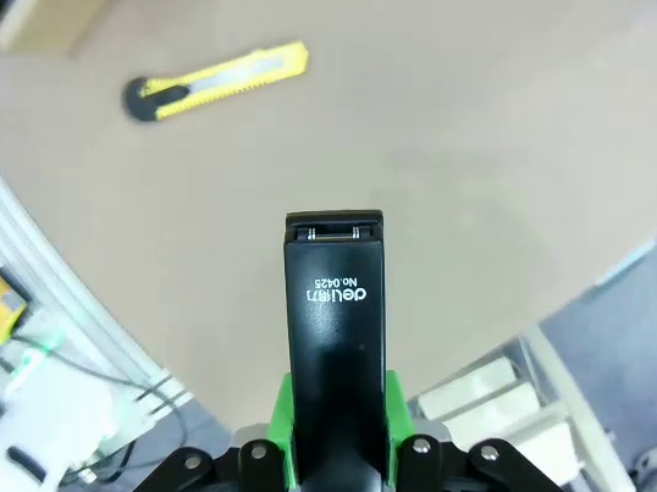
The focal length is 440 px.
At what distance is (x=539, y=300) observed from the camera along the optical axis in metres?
0.378

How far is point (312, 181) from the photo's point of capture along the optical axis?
1.131 feet

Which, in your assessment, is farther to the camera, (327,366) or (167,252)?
(167,252)

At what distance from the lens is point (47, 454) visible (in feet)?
1.365

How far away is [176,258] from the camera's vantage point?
36.7 cm

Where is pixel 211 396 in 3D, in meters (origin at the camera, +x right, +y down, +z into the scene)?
(-0.118, 0.149, 0.417)

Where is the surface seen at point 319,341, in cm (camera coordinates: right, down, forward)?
(-0.3, 2.6, 11.8)

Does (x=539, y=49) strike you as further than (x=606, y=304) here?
No

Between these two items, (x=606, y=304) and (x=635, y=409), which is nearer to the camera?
(x=606, y=304)

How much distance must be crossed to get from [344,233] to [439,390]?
49.48 inches

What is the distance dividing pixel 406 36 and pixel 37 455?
22.72 inches

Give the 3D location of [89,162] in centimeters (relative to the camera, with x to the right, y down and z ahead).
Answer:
(-20.4, -7.4, 33.9)

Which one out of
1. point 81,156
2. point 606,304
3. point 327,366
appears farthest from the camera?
point 606,304

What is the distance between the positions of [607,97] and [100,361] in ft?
2.230

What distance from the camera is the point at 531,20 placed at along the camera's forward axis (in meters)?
0.295

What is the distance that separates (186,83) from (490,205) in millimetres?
260

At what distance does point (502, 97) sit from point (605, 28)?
122mm

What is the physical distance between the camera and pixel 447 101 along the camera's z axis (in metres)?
0.321

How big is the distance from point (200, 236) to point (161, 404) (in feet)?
1.147

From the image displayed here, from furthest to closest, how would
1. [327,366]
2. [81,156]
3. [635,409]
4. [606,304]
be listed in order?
[635,409] → [606,304] → [81,156] → [327,366]

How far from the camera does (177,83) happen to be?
310 mm

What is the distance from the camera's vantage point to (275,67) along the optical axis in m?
0.308

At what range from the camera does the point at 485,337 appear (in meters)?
0.391
